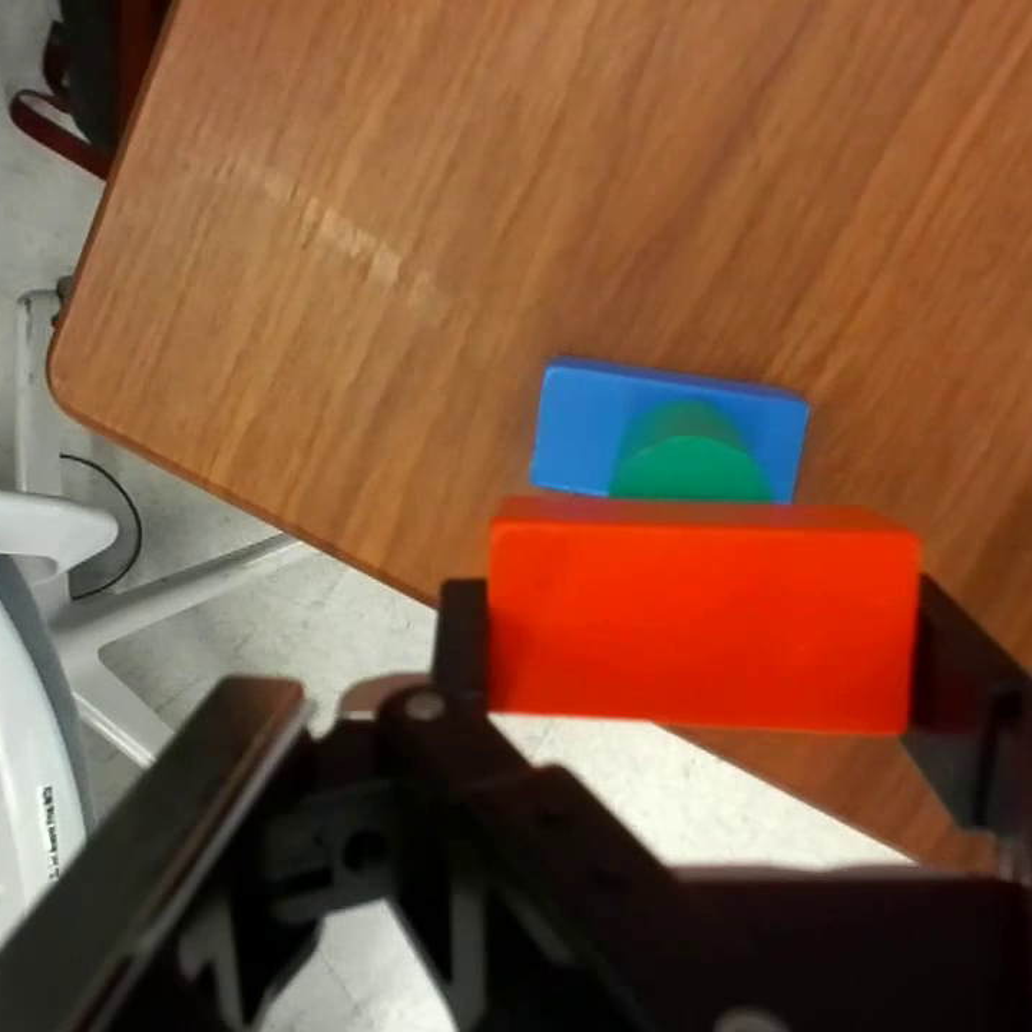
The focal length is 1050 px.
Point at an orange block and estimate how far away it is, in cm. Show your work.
Position in the image: (711, 614)
Opposite edges: (489, 602), (914, 623)
Apparent span = √((914 - 489)² + (623 - 602)²) = 426 px
Actual span ≈ 5.9 cm
Distance from the camera = focal length · actual span / apparent span = 1050 · 5.9 / 426 = 14.5 cm
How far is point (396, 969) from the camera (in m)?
1.191
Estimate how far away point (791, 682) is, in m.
0.147
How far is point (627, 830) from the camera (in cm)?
9.2
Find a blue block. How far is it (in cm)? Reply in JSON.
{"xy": [596, 392], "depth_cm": 23.1}
